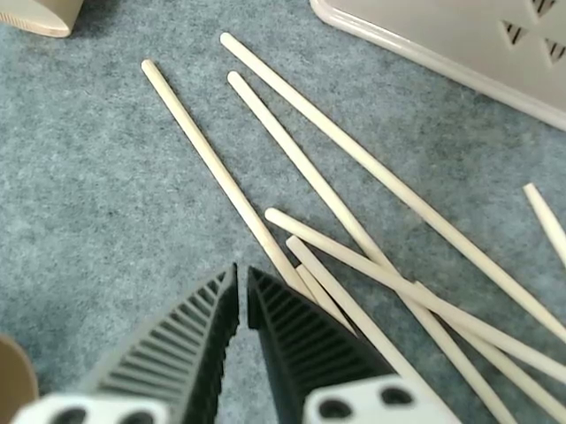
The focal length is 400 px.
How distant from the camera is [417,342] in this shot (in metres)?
0.160

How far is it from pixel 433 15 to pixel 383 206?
0.256 feet

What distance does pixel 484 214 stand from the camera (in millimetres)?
167

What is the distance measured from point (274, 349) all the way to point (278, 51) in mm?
140

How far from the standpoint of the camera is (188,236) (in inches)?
6.81

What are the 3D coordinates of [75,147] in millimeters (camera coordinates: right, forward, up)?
(-94, 183, 29)

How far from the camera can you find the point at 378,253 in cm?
16.3

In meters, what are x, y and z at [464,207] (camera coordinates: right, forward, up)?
(0.077, 0.168, 0.002)

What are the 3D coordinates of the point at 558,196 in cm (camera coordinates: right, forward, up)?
(11.5, 16.7, 0.6)

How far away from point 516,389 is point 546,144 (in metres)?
0.101

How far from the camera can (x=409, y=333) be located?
0.161 meters

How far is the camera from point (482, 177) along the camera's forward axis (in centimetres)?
17.0

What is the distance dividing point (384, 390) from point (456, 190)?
11.6 centimetres

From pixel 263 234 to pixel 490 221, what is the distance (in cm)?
9.4

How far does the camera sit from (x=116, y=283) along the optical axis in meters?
0.172

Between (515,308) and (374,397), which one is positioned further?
(515,308)

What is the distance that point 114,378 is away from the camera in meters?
0.081

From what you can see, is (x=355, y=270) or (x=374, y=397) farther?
(x=355, y=270)

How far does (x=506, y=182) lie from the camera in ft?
0.554

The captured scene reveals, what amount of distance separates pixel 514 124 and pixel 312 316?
13.2cm
